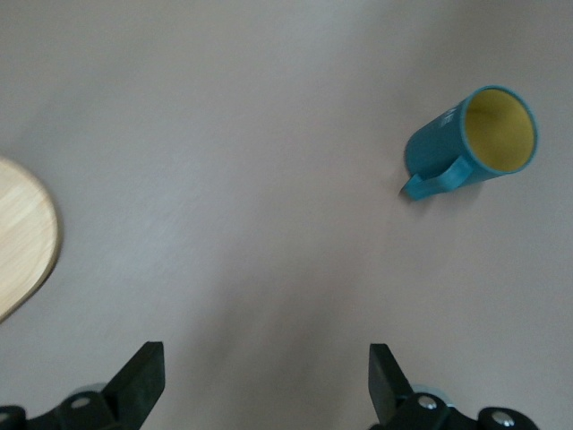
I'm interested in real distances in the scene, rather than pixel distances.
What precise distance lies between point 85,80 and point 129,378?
0.984 ft

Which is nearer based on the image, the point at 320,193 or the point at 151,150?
the point at 151,150

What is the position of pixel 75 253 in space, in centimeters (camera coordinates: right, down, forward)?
(-18.4, 3.0, 29.7)

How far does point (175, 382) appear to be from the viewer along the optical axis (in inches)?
11.88

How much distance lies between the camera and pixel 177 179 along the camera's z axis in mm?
324

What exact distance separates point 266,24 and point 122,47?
14.6 centimetres

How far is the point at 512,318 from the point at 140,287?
396 mm

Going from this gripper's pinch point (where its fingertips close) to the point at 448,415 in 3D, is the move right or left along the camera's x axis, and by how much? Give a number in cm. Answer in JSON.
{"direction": "right", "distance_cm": 5.6}

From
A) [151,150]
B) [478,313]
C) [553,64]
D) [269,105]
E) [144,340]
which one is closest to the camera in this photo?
[144,340]

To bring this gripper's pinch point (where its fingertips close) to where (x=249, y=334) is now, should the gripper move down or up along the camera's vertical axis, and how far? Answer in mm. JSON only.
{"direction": "down", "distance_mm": 45}

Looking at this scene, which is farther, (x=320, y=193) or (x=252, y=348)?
(x=320, y=193)

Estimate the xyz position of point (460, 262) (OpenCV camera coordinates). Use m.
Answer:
(0.190, 0.049, 0.382)

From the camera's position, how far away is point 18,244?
0.281 metres

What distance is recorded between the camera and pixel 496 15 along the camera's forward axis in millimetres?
441

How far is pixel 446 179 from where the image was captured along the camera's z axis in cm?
30.0

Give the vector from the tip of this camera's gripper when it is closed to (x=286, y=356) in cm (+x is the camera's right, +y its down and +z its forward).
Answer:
(0.8, 6.8, 16.2)

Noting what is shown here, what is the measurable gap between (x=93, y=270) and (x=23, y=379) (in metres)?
0.098

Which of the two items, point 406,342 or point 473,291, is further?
point 473,291

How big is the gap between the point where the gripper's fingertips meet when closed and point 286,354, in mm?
175

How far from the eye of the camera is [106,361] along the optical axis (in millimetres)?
292

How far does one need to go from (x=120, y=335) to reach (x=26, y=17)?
0.974ft

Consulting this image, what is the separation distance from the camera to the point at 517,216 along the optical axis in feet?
1.338

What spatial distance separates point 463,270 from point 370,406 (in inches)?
6.89

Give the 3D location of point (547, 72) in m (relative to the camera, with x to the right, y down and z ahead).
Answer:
(0.337, -0.191, 0.449)

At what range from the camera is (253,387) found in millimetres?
316

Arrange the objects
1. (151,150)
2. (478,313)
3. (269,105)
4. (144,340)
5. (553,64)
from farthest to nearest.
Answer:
1. (553,64)
2. (478,313)
3. (269,105)
4. (151,150)
5. (144,340)

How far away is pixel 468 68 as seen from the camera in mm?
420
